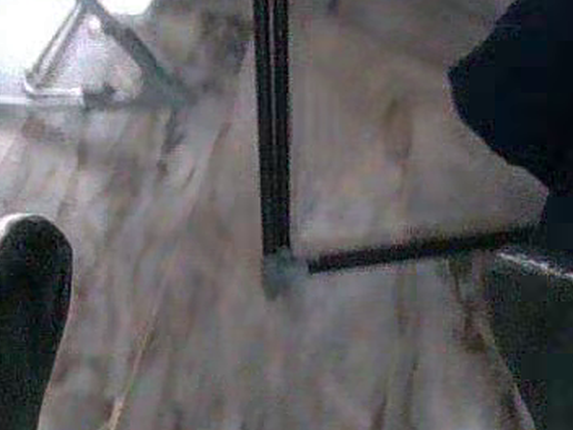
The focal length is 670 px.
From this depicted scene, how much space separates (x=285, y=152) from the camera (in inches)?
28.96

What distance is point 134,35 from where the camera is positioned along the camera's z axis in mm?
868

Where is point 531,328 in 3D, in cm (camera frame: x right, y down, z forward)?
(3.4, 1.6, 9.3)

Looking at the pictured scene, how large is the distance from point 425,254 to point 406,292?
5.7 cm

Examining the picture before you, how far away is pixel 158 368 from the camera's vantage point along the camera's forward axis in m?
0.766

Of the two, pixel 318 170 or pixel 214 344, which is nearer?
pixel 214 344

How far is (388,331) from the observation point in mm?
827

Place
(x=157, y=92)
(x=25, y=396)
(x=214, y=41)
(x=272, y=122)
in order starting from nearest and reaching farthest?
(x=25, y=396) < (x=272, y=122) < (x=157, y=92) < (x=214, y=41)

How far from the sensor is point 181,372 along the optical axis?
76.6 cm

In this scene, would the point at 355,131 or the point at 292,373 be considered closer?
the point at 292,373

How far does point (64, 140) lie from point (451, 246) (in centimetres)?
57.8

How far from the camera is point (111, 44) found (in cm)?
109.7

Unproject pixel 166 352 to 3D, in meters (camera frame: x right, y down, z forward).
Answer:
(-0.145, 0.166, 0.780)

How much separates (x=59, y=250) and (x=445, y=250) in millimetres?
801

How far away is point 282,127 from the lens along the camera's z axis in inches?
28.33

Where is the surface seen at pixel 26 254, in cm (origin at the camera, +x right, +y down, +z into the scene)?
(-3.2, 0.5, 7.8)

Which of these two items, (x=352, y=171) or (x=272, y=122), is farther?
(x=352, y=171)

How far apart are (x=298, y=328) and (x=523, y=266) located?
2.415ft

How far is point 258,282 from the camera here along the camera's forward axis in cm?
85.1

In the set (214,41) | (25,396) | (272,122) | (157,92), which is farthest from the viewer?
(214,41)

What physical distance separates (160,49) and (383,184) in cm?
44.9

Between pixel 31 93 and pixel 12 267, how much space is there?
1019 mm

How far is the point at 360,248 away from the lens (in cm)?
90.4
